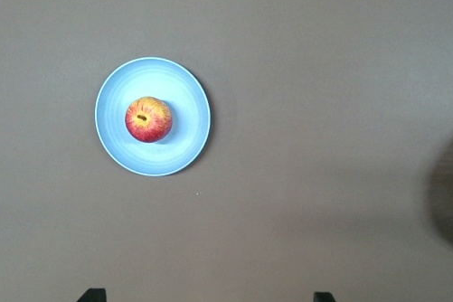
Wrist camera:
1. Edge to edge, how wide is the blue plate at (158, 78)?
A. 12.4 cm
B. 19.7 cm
B
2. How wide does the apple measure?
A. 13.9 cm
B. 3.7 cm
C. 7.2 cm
C
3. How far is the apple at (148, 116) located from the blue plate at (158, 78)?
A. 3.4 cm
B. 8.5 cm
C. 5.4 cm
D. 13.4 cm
B
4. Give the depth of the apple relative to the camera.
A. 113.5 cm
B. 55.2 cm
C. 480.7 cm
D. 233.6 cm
B
